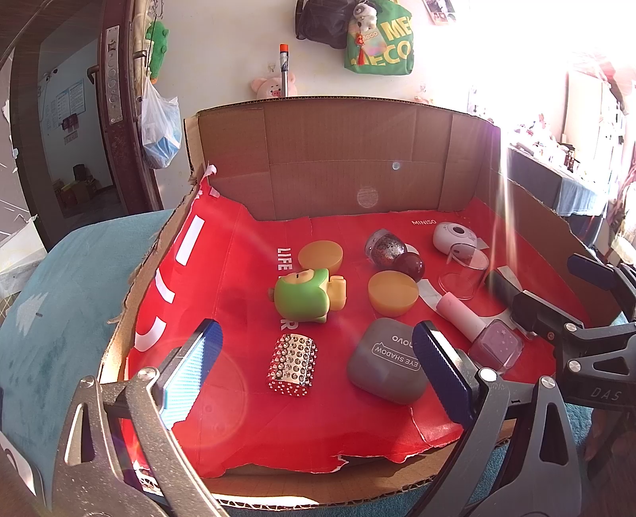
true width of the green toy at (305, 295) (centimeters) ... 3.3
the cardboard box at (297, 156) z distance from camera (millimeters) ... 238
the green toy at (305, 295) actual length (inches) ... 1.8
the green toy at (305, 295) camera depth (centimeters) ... 14.5
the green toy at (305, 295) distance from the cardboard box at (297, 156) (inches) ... 6.1
